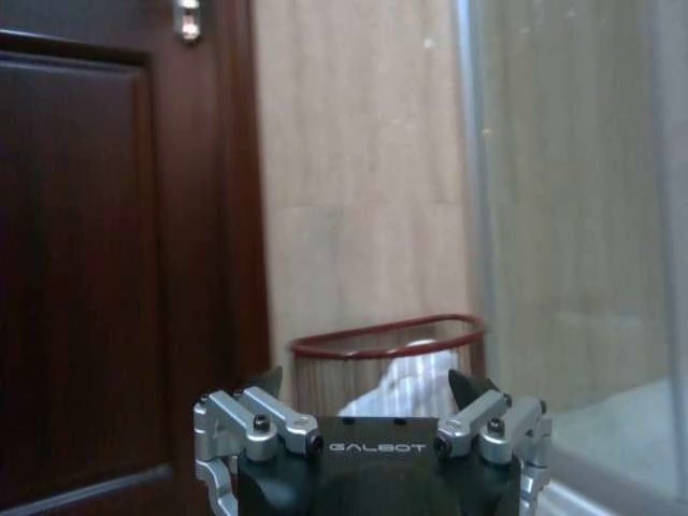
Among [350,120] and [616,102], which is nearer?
[616,102]

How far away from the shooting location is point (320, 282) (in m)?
0.715

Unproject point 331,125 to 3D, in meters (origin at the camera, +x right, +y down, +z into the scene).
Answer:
(-0.035, -0.220, 0.743)

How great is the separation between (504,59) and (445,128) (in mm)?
166

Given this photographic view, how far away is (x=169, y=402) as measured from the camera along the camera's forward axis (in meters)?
0.698

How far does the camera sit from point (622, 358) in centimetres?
59.4

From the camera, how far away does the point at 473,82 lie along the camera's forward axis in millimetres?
853

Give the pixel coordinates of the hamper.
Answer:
(387, 360)

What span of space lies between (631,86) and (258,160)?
639 mm

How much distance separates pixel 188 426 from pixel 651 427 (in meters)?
0.822

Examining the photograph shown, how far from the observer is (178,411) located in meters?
0.703

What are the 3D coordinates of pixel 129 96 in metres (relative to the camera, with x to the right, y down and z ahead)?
(-0.433, -0.249, 0.691)

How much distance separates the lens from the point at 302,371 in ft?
2.246

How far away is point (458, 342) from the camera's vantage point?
1.822 ft

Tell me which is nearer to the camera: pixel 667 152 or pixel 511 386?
pixel 667 152

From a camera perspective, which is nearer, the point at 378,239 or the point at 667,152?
the point at 667,152

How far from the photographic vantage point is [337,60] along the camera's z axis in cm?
75.5

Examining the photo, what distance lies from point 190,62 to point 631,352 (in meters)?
0.922
